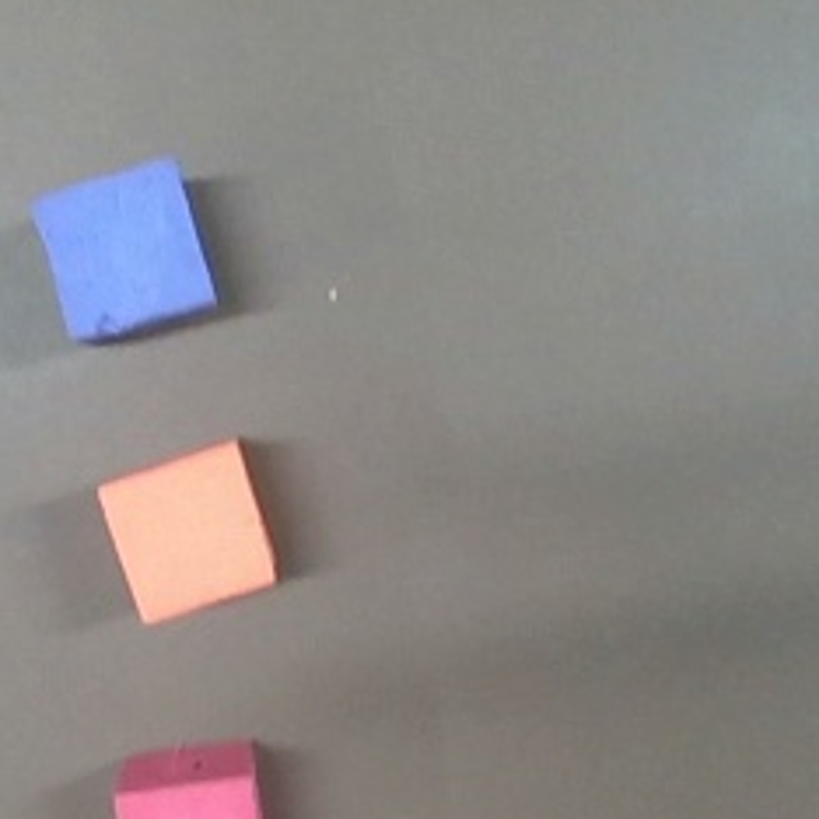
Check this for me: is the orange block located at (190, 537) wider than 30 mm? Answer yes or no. yes
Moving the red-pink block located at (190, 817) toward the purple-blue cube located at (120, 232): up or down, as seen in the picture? up
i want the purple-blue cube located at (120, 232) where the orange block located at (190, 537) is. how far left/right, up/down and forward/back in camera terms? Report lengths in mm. right: 28, down: 122, forward: 21
